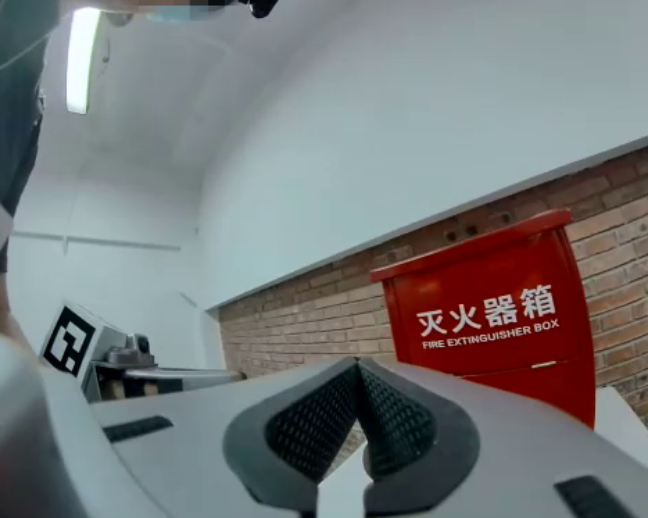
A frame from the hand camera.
pixel (261,154) depth:
1.40 metres
distance pixel (174,190) to the box located at (494,304):
3.14 metres
pixel (261,154) to pixel (437,335) straight line:
1.54 metres
the box located at (494,304) depth estimate:
0.25 metres
pixel (174,190) observed depth:
2.35 metres
pixel (371,400) to pixel (172,184) straight line:
3.15 metres
farther from viewpoint pixel (437,335) vs pixel (256,143):
pixel (256,143)
depth at pixel (196,274):
2.31 metres
